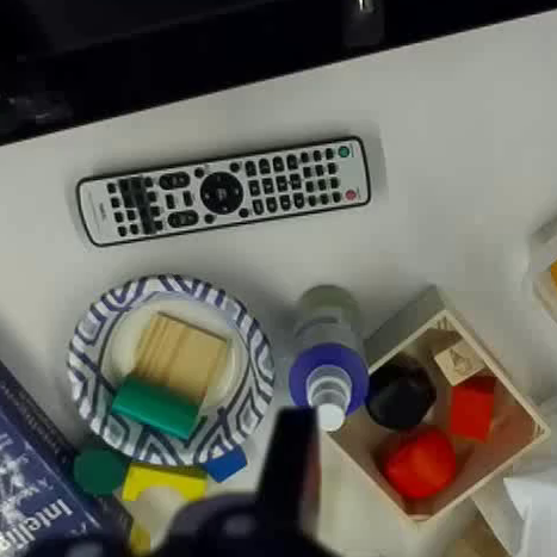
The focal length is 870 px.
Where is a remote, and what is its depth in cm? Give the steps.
Pixel: (249, 187)
Edge pixels: (80, 214), (367, 169)
Size in pixels = √((367 - 80)² + (214 - 169)²) = 291 px
Physical size ≈ 20.1 cm
Distance = focal length × physical size / size in pixels = 870 × 20.1 / 291 = 60.1 cm
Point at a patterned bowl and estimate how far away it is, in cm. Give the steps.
Pixel: (228, 420)
Edge pixels: (70, 376), (272, 365)
Size in pixels = √((272 - 70)² + (376 - 365)²) = 202 px
Physical size ≈ 14.6 cm
Distance = focal length × physical size / size in pixels = 870 × 14.6 / 202 = 62.9 cm
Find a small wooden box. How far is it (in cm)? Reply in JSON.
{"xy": [413, 334], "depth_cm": 61.3}
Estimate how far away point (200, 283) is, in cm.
62.0
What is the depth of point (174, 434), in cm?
64.9
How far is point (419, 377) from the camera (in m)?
0.655
